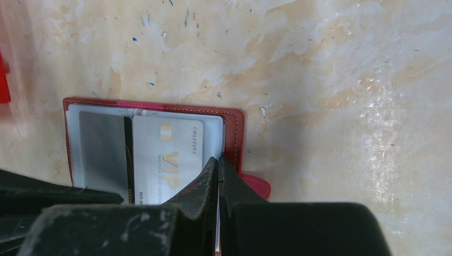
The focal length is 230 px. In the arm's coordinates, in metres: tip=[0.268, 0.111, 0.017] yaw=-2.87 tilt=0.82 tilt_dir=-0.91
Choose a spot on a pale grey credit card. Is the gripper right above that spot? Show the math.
Pale grey credit card: pixel (167, 137)
Where the gripper would land: (224, 158)
Error right in the picture ≈ -0.042 m
Error up in the picture ≈ 0.013 m
Picture right, in the arm's axes = (cos(yaw), sin(yaw)) = (cos(-2.87), sin(-2.87)) = (-0.963, -0.268)
Picture up, in the arm's axes = (-sin(yaw), cos(yaw)) = (0.268, -0.963)
Move = error right × picture right + error up × picture up = -0.042 × (-0.963, -0.268) + 0.013 × (0.268, -0.963) = (0.044, -0.001) m
New position = tip + move = (0.268, 0.111) + (0.044, -0.001) = (0.312, 0.110) m
Length of the move = √(0.044² + (-0.001)²) = 0.044 m
Lined up (within 0.02 m)? 0.044 ≥ 0.02, so no
